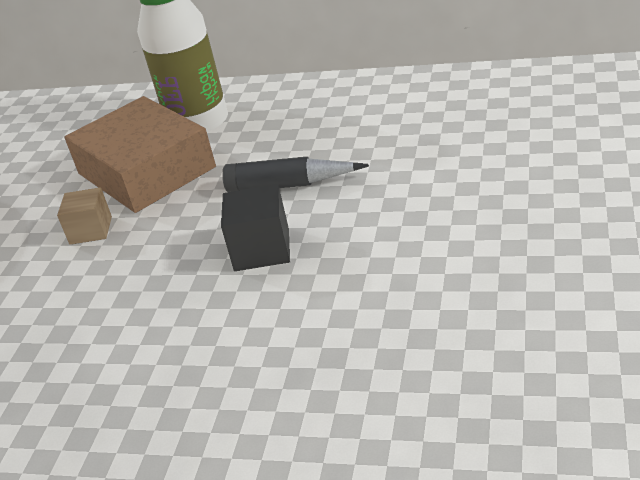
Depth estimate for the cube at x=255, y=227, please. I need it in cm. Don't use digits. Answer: Forty-nine centimetres.
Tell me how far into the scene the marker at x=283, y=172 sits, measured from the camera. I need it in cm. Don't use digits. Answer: Fifty-six centimetres.
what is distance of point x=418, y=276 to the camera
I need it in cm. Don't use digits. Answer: Forty-eight centimetres.
